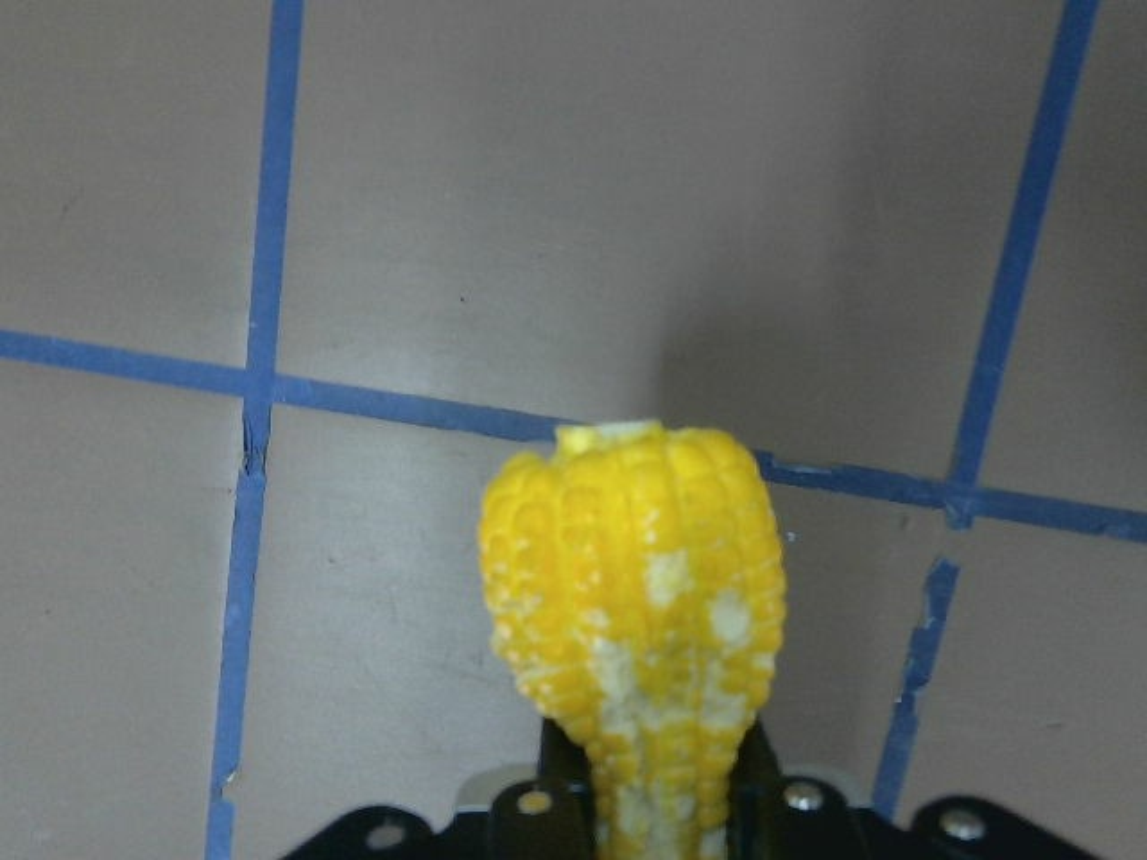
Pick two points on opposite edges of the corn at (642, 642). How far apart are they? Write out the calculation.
Actual size ≈ 4.6 cm
Edges: (496, 652), (781, 634)
Size in pixels = √((781 - 496)² + (652 - 634)²) = 286 px
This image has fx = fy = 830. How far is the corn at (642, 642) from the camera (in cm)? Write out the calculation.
Distance from the camera = focal length · actual size / size in pixels = 830 · 4.6 / 286 = 13.3 cm
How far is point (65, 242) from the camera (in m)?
0.278
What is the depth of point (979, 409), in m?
0.269
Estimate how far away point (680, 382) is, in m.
0.274
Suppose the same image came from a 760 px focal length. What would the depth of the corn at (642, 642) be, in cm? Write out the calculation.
Distance from the camera = focal length · actual size / size in pixels = 760 · 4.6 / 286 = 12.2 cm
